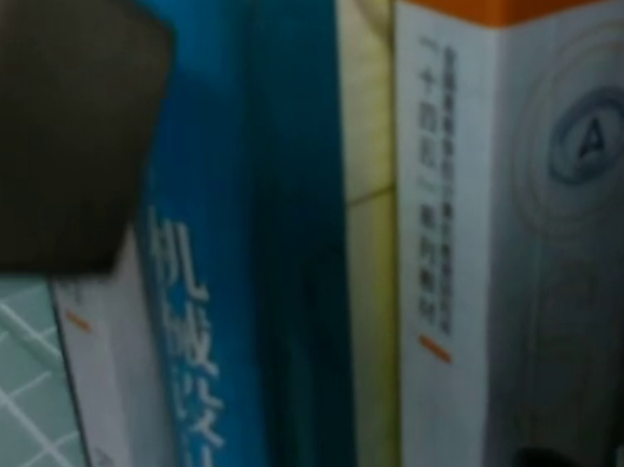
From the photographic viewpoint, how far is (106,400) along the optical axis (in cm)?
12.3

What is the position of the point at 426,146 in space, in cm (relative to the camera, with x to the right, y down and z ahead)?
(1.1, -0.8, 9.5)

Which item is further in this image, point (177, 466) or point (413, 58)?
point (177, 466)

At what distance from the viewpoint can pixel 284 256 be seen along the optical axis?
99mm

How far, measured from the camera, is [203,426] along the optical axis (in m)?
0.115

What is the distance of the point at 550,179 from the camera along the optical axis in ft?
0.311

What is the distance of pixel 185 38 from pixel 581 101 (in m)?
0.037

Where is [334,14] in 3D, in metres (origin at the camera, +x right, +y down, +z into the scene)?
(0.002, -0.020, 0.091)

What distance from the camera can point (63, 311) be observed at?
0.123 metres

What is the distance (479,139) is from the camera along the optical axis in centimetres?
8.9

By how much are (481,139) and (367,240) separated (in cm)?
2.0

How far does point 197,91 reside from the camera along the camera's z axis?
91 millimetres

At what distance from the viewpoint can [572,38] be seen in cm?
8.9

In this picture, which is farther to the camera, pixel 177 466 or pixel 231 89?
pixel 177 466

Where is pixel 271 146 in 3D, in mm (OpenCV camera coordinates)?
(-4, -8, 93)

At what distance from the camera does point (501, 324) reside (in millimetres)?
99

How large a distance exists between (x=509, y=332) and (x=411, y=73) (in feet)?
0.093

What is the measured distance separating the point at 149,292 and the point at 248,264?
21 millimetres

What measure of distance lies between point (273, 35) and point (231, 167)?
13 mm
